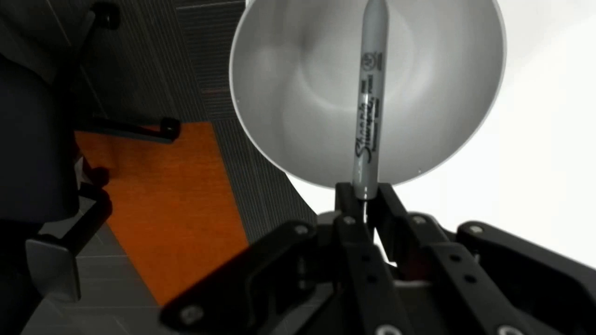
I need the actual distance from the surface at <277, 31> to the surface at <382, 286>, not the on-screen one. Use centimeters. Number only. -> 20.2
Camera-to-surface at <49, 151> range (centimeters)? Number only. -> 67.1
From this vantage point, how far off is the surface at <5, 72> (centimeters)? Number only. -> 59.8
closest to cam between the surface at <382, 286> and the surface at <214, 70>? -> surface at <382, 286>
Is the surface at <277, 31> nearer the camera than the surface at <174, 98> is? -> yes
What depth would a depth sensor at the camera report for the surface at <191, 317> (centimeters)? Number only. -> 8.2
